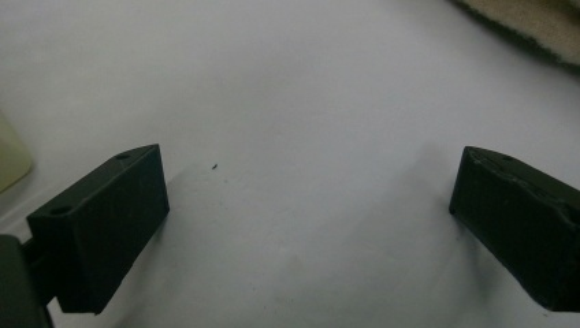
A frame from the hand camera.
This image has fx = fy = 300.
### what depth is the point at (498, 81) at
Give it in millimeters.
121 millimeters.

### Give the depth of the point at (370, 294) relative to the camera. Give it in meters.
0.087 meters.

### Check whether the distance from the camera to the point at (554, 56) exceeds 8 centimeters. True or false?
True.

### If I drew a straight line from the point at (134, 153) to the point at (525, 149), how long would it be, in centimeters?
13.1 centimeters.

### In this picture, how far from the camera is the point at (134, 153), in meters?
0.078 meters.

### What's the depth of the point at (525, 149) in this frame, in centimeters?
10.8 centimeters.

